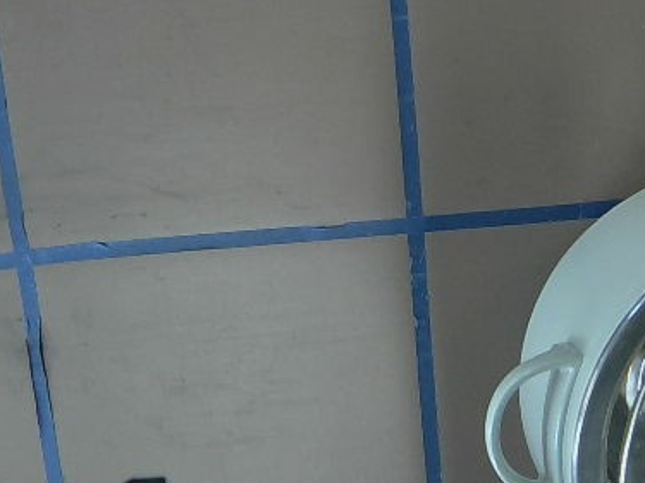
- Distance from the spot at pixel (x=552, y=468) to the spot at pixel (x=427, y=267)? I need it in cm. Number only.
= 15
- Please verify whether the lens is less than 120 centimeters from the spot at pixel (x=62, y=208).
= Yes.
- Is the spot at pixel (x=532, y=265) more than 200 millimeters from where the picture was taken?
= Yes.
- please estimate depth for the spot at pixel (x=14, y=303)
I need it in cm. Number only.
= 50
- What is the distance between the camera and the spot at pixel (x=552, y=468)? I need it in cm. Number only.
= 38
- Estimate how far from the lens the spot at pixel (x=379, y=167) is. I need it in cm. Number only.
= 47
